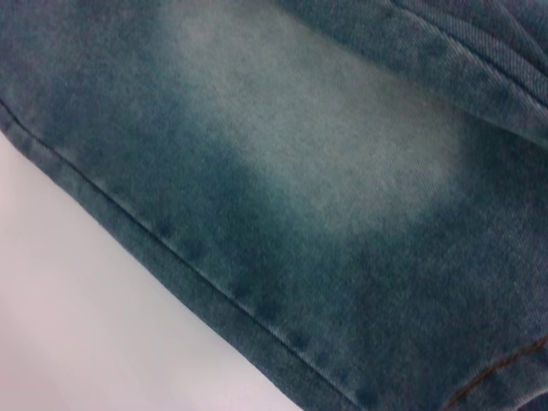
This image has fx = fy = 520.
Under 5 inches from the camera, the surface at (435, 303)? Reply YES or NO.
NO.
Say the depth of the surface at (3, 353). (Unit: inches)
~10.7 inches.
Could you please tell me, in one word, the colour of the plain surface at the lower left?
White
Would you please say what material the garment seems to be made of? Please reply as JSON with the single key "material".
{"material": "denim"}
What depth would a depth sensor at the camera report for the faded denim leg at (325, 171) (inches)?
~9.2 inches.
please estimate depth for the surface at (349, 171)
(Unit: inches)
~9.0 inches.
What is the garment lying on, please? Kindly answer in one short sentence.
The garment is lying on a plain, pale surface.
